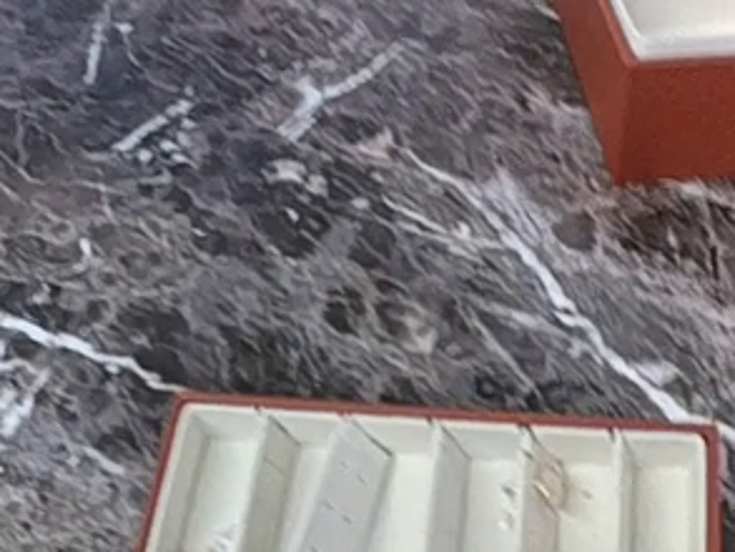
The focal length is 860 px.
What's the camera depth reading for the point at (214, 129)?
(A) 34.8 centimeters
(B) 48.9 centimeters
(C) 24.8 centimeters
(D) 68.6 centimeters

(A)

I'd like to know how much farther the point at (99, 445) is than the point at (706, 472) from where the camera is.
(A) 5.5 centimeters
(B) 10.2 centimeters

(A)

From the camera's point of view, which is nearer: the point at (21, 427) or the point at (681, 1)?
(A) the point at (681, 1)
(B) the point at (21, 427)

(B)

